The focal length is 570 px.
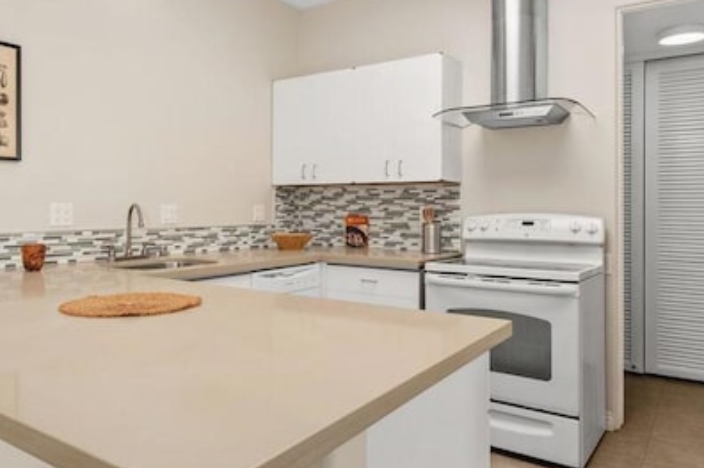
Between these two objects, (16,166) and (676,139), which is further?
(676,139)

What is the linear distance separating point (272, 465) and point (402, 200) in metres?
3.19

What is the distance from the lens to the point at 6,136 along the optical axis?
2.31 meters

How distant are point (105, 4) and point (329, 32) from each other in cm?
173

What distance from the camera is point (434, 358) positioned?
1.03 meters

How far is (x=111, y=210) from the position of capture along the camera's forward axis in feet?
9.13

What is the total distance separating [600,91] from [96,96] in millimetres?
2611

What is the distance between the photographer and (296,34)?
4.16 metres

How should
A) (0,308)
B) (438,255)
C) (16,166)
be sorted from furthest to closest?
(438,255)
(16,166)
(0,308)

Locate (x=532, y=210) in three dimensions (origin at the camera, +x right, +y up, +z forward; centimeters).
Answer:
(100, 14, 331)

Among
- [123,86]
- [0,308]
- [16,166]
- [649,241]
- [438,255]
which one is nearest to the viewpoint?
[0,308]

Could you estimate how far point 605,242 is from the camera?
311 centimetres

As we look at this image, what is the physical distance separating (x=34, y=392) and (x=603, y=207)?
9.65 ft

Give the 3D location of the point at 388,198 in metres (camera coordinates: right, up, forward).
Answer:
(0.23, 0.24, 3.80)

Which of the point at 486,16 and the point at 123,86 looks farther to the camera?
the point at 486,16

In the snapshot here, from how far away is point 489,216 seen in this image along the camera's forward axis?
3318 mm

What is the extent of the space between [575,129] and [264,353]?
267 cm

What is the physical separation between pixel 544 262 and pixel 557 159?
1.89 ft

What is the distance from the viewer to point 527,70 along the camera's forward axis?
307 centimetres

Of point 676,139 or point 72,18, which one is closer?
point 72,18

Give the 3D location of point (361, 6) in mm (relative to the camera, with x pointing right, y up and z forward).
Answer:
(63, 1582, 3860)

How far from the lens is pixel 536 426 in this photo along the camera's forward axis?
2740mm

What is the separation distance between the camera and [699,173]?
3897 millimetres
